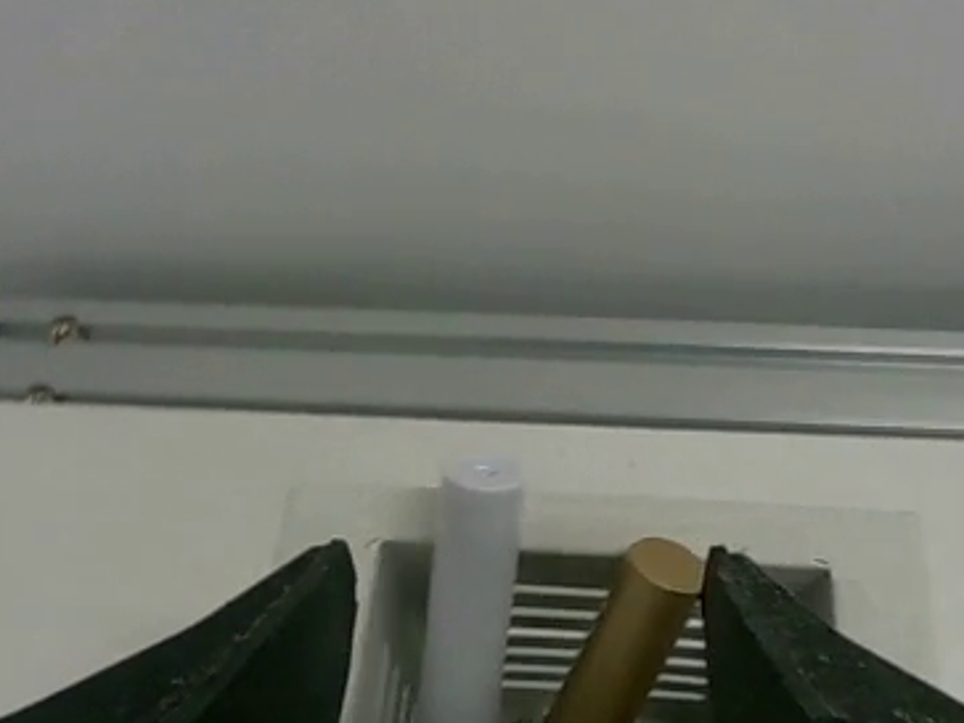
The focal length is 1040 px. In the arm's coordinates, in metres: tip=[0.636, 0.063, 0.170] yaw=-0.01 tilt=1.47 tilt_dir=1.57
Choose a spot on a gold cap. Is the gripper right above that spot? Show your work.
Gold cap: at (615, 660)
Where the gripper would land: (535, 614)
Gap right in the image ~ 0.012 m
Gap up in the image ~ -0.008 m
Image right, in the arm's axes = (cos(yaw), sin(yaw)) = (cos(-0.01), sin(-0.01)) = (1.000, -0.010)
Image up, in the arm's axes = (-sin(yaw), cos(yaw)) = (0.010, 1.000)
Move = gap right * image right + gap up * image up = 0.012 * (1.000, -0.010) + (-0.008) * (0.010, 1.000) = (0.012, -0.008) m
New position = tip + move = (0.636, 0.063) + (0.012, -0.008) = (0.648, 0.055) m
Length of the move = sqrt(0.012**2 + (-0.008)**2) = 0.014 m
Lined up (within 0.02 m)? 0.014 < 0.02, so yes
